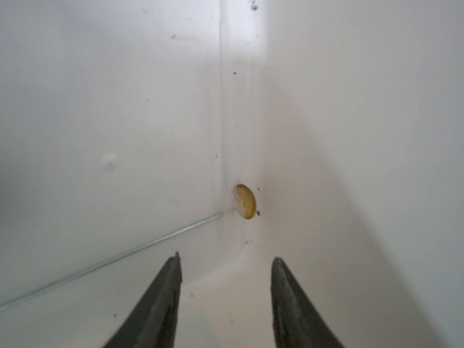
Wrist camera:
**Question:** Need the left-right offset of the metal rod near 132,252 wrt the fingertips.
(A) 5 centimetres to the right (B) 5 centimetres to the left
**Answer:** (B) 5 centimetres to the left

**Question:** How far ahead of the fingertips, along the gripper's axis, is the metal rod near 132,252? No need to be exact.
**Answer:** 2 centimetres.

